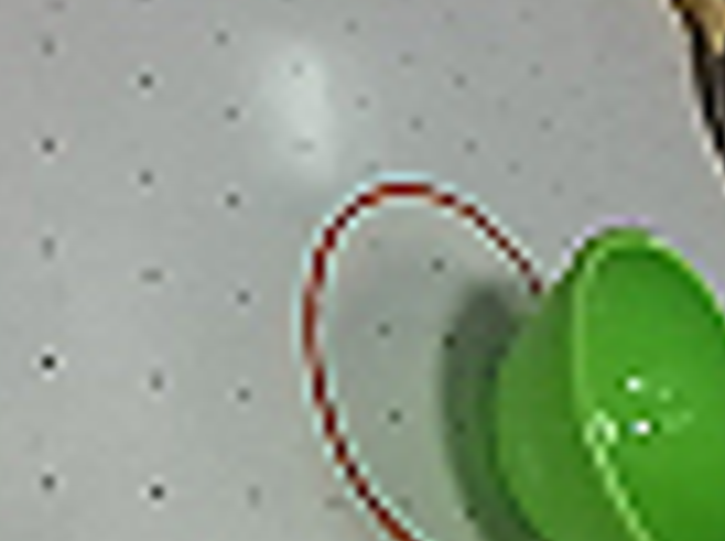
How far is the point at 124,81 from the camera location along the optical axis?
24.8 cm

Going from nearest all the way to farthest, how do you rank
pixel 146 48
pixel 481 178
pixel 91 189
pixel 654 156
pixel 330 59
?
pixel 91 189 → pixel 146 48 → pixel 330 59 → pixel 481 178 → pixel 654 156

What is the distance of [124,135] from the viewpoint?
0.793ft

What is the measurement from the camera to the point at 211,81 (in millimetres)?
268

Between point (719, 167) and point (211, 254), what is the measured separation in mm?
330

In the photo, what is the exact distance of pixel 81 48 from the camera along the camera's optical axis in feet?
0.80

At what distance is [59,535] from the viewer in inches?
7.63

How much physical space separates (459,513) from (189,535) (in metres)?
0.09

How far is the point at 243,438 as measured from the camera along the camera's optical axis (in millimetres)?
233

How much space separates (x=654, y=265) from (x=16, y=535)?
0.20 meters

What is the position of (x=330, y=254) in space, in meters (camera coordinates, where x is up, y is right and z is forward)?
(0.004, -0.009, 0.275)

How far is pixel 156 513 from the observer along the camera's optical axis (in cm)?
21.0

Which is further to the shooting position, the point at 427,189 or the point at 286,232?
the point at 427,189

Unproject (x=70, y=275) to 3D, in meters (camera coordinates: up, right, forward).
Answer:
(-0.002, -0.063, 0.218)

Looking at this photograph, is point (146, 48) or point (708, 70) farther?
point (708, 70)

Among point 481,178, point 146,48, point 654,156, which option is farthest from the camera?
point 654,156

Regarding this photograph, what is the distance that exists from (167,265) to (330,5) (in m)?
0.12

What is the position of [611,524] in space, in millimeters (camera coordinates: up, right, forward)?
(-64, 62, 238)

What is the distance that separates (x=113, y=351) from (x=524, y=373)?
0.11 m

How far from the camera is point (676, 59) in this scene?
19.65 inches

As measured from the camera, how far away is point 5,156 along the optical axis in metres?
0.22

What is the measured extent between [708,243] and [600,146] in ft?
0.29

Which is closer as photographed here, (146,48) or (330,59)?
(146,48)
